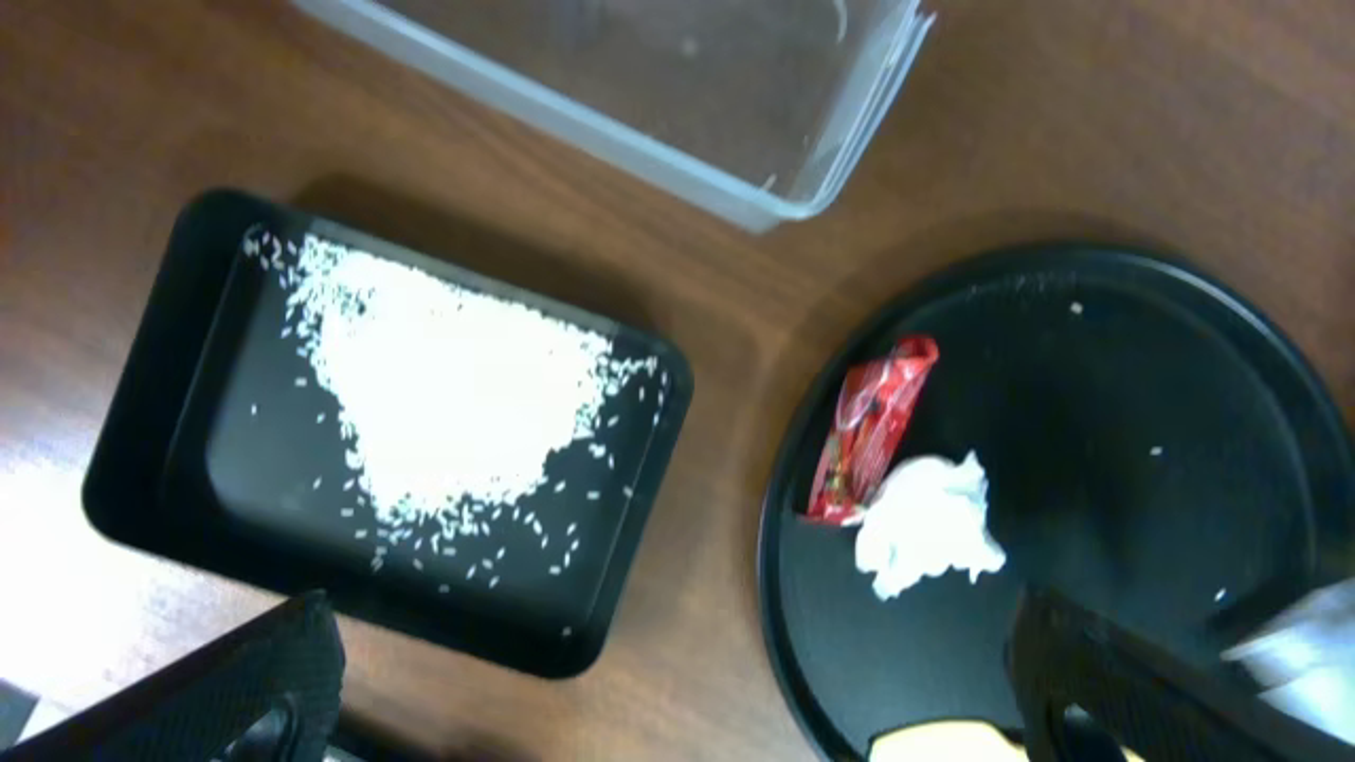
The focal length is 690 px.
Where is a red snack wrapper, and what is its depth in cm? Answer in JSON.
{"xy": [881, 388], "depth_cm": 36.2}
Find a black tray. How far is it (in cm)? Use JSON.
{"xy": [219, 468], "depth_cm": 37.2}
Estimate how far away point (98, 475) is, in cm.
33.6
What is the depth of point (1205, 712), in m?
0.061
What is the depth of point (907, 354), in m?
0.368
